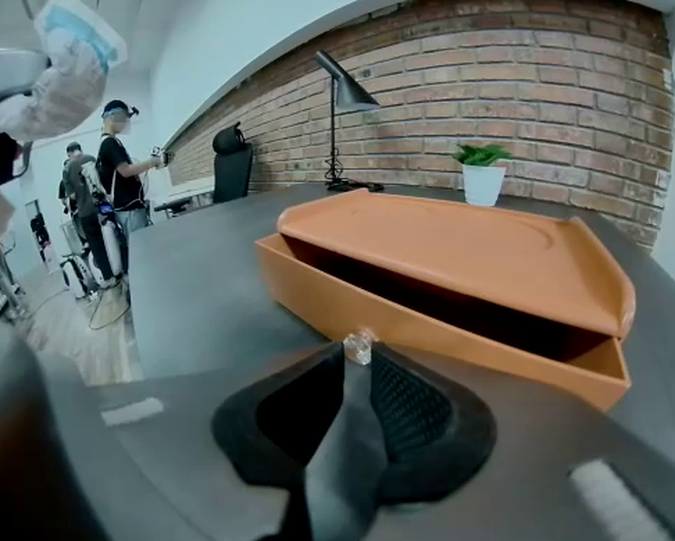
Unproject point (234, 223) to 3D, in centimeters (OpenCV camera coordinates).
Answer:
(-25.9, -11.1, 49.0)

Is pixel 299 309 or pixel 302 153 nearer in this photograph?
pixel 299 309

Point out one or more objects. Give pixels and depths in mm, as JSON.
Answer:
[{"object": "lid", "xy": [454, 244], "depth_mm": 126}]

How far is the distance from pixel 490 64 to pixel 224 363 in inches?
35.02

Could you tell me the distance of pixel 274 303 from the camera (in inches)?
8.32

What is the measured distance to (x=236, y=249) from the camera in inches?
13.42

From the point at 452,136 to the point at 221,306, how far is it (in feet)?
2.510

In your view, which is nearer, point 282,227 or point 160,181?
point 282,227

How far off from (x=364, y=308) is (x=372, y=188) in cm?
66.5

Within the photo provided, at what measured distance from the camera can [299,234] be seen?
17.0 centimetres

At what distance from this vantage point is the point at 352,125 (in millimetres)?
753

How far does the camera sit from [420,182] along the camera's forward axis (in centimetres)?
69.6

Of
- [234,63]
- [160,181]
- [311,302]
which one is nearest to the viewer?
[311,302]

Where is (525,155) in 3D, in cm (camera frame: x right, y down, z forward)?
(56.7, -33.0, 43.2)

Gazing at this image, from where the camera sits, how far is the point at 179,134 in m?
2.076

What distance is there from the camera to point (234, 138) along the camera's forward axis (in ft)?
3.505

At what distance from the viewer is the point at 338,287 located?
0.125 meters

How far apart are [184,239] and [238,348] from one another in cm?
38.4
